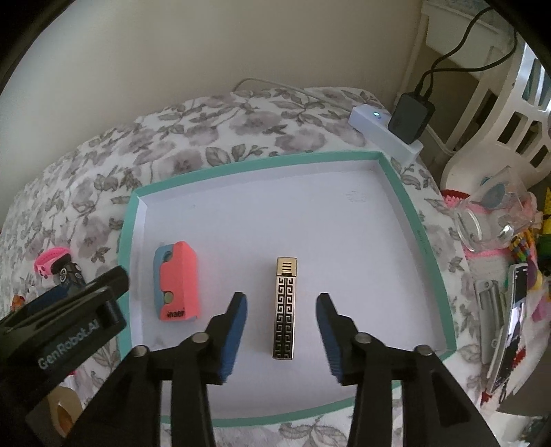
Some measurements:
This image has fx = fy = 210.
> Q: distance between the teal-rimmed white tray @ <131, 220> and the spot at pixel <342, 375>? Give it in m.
0.23 m
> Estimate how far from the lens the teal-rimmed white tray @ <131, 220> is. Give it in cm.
18 cm
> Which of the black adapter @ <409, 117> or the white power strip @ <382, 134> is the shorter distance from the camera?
the black adapter
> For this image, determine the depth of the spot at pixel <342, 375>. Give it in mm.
59 mm
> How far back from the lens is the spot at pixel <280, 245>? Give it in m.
0.19 m
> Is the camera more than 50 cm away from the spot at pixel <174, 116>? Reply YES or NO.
NO
